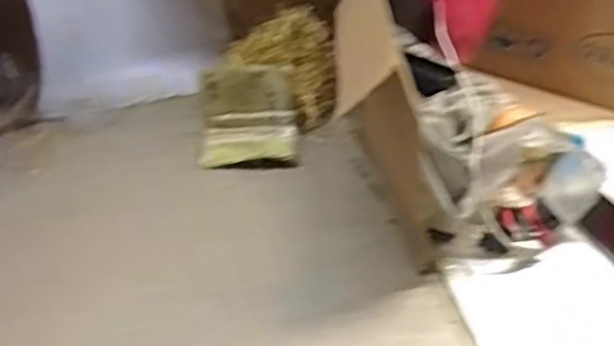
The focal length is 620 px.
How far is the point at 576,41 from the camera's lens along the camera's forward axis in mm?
1016

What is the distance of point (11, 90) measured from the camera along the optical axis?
3.179 ft

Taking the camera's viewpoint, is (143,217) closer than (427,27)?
Yes

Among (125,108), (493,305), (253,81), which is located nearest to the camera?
(493,305)

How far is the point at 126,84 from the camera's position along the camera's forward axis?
1148 mm

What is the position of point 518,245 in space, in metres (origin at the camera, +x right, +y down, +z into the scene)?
(0.240, 0.082, 0.699)

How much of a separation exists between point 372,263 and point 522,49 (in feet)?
1.867

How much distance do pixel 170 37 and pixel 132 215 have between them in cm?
45.0

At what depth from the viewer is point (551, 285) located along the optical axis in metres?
0.678

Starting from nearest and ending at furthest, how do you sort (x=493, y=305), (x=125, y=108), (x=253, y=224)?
(x=493, y=305) < (x=253, y=224) < (x=125, y=108)

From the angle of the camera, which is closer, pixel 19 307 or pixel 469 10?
pixel 19 307

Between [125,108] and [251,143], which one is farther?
[125,108]

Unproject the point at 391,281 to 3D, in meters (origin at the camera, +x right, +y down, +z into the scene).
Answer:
(0.093, 0.120, 0.680)

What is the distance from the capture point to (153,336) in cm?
62.5

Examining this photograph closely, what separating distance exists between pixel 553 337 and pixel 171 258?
44.3cm

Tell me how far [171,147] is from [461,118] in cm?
43.1

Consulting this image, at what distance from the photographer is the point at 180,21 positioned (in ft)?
3.654

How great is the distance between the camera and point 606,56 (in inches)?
39.76

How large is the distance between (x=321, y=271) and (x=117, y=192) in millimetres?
333

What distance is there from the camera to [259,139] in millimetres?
931

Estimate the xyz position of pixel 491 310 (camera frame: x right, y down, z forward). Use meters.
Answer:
(0.191, 0.143, 0.639)

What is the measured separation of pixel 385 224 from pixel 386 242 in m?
0.037

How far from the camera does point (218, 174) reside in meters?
0.879
